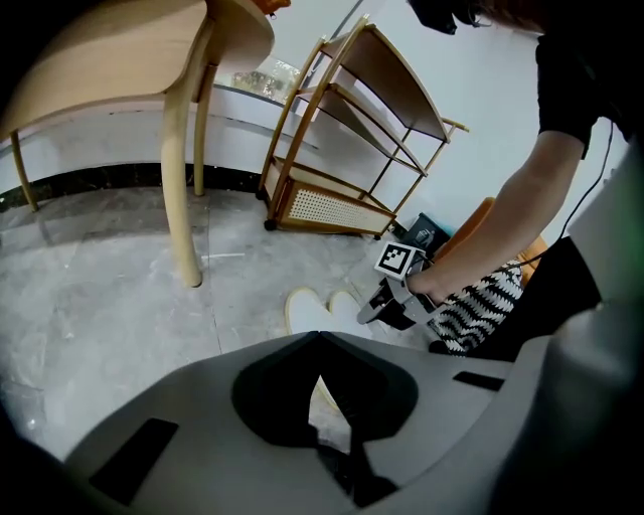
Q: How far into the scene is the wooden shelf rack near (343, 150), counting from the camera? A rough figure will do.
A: About 0.67 meters.
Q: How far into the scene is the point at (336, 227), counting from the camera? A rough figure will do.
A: About 0.63 meters.
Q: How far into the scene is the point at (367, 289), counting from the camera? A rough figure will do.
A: About 0.51 meters.
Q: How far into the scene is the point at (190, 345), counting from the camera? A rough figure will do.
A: About 0.19 meters.
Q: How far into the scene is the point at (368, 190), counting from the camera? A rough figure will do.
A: About 0.97 meters.
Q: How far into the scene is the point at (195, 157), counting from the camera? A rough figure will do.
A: About 0.36 meters.
